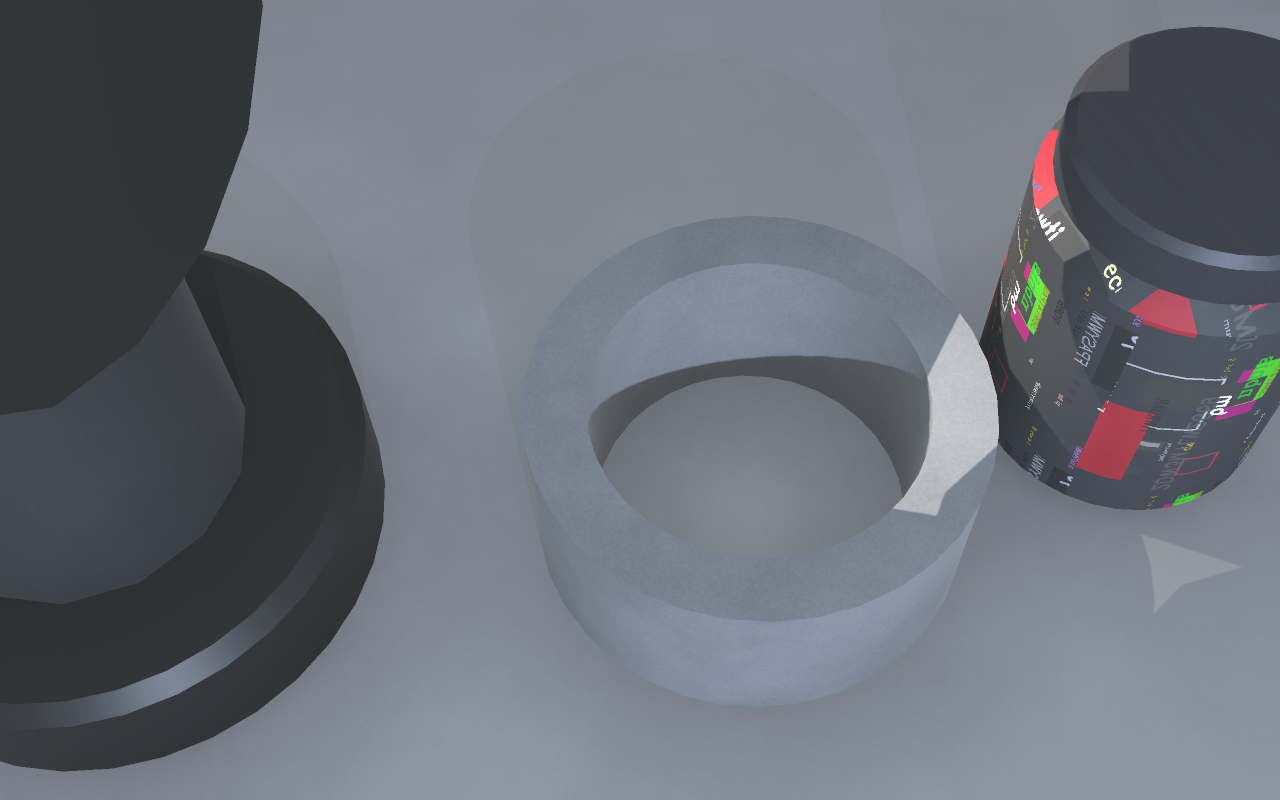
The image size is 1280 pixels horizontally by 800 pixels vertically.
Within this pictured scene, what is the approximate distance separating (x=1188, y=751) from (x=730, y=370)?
5.56 inches

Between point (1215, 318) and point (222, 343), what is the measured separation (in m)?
0.221

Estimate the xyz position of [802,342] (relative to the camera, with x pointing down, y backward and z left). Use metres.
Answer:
(-0.014, -0.369, -0.040)

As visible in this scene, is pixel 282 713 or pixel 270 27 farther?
pixel 270 27

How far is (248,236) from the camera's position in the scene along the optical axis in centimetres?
41.4

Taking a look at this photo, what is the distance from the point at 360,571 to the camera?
347mm

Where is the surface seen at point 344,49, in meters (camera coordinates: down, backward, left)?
(-0.107, -0.452, 0.090)

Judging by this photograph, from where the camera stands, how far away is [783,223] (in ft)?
1.154

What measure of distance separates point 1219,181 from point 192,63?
19.2cm

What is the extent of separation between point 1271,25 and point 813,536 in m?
0.227

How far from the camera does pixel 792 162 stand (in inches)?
16.71

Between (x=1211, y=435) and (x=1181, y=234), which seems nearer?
(x=1181, y=234)

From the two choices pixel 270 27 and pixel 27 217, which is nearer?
pixel 27 217

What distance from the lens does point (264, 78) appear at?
44.6 centimetres

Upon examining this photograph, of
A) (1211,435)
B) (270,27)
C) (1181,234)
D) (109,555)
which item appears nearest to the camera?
(1181,234)

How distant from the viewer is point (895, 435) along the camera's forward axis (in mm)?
363

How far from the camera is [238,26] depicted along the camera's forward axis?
0.808 ft

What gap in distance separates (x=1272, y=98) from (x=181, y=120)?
21.2cm

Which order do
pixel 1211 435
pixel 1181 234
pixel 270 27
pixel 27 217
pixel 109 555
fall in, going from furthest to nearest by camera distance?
pixel 270 27 → pixel 1211 435 → pixel 109 555 → pixel 1181 234 → pixel 27 217

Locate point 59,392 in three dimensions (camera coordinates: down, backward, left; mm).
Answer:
(-1, -231, 90)

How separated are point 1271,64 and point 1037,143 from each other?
0.399ft

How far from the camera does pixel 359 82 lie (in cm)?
44.5

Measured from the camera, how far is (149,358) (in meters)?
0.282
